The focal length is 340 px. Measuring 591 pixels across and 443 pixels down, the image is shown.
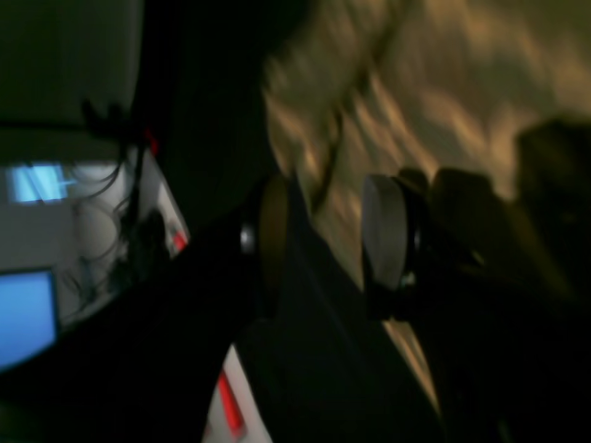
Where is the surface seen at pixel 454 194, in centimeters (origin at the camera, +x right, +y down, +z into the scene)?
(8.2, -1.4, 16.6)

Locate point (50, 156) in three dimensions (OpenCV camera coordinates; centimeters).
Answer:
(-48.5, -13.0, 72.5)

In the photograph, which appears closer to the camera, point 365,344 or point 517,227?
point 517,227

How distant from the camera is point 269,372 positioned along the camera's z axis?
0.381 metres

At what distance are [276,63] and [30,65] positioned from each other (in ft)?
1.803

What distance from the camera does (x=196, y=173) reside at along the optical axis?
19.20 inches

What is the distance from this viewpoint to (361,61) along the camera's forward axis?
20.4 centimetres

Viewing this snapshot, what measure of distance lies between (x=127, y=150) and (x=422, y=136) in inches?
27.71

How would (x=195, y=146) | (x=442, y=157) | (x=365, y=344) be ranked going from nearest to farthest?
(x=442, y=157)
(x=365, y=344)
(x=195, y=146)

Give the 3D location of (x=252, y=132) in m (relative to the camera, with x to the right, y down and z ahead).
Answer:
(-0.041, -0.087, 0.336)

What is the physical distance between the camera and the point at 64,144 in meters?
0.717

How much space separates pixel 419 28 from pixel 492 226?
10.8 cm

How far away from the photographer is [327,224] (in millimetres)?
258

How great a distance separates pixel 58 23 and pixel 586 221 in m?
0.756

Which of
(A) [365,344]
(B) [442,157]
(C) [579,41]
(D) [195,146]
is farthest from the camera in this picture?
(D) [195,146]

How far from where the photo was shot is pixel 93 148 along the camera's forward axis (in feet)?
2.447

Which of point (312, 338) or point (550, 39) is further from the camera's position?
point (312, 338)

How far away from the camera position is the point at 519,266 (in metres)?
0.144

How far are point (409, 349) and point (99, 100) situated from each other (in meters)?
0.724

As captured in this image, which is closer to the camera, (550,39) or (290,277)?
(550,39)

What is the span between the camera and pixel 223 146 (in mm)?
396

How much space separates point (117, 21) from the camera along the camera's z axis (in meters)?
0.616
